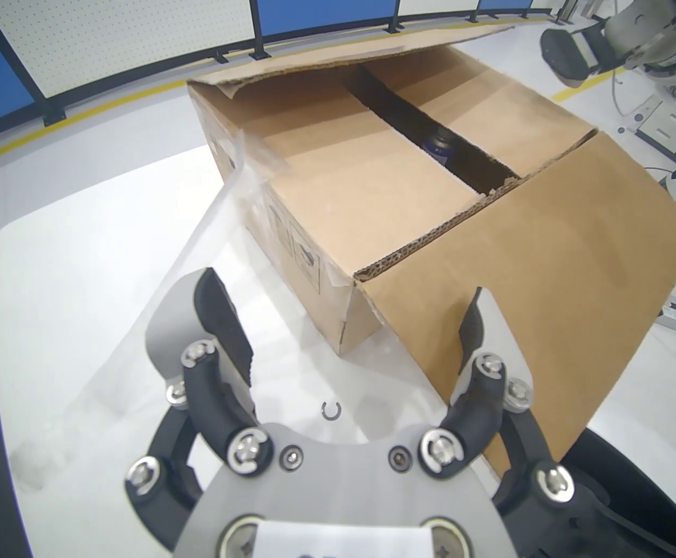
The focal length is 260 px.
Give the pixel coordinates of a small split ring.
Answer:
[329,409]

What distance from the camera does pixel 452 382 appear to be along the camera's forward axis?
11.6cm

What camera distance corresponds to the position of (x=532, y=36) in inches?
109.91

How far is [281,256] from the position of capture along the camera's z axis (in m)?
0.232

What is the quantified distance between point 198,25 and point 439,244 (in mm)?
2523

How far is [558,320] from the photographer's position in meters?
0.131

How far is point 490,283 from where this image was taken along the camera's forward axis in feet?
0.448

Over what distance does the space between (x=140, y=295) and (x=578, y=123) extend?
1.640 ft

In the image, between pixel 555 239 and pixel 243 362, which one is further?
pixel 555 239

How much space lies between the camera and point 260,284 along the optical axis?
306 millimetres

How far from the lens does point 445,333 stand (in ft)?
0.403

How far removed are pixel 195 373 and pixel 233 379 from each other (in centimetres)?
1.4

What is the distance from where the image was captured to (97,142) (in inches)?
55.94

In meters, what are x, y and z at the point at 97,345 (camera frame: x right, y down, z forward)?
(-0.251, 0.069, 0.264)

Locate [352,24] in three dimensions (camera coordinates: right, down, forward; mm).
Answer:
(124, -2355, 2238)

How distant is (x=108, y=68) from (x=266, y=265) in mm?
2310

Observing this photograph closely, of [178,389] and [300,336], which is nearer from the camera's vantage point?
[178,389]

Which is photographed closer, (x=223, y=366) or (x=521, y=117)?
(x=223, y=366)
